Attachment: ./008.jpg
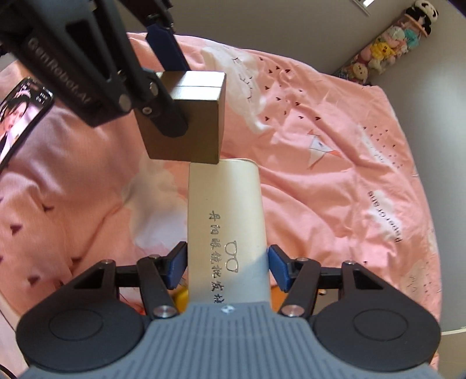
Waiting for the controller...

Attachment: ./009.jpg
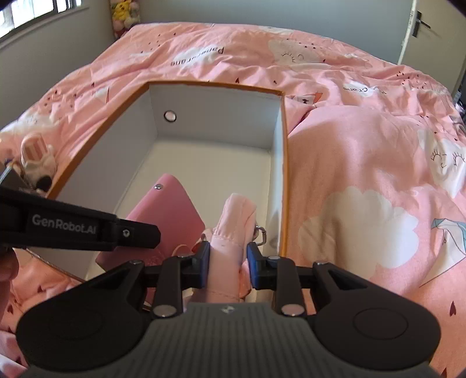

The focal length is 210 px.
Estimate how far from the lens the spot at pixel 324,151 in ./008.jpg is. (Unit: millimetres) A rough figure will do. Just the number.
466

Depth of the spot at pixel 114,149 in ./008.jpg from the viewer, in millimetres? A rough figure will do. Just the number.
227

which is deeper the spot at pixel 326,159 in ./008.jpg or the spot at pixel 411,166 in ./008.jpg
spot at pixel 411,166 in ./008.jpg

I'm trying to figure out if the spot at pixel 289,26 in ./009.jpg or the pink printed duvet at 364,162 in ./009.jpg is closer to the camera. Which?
pink printed duvet at 364,162 in ./009.jpg

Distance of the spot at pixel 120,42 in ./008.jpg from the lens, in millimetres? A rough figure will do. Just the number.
63

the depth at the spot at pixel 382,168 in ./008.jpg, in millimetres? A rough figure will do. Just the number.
536

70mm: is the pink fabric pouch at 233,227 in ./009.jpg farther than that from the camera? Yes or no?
Yes.

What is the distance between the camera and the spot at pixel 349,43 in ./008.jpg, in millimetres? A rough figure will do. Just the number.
1279

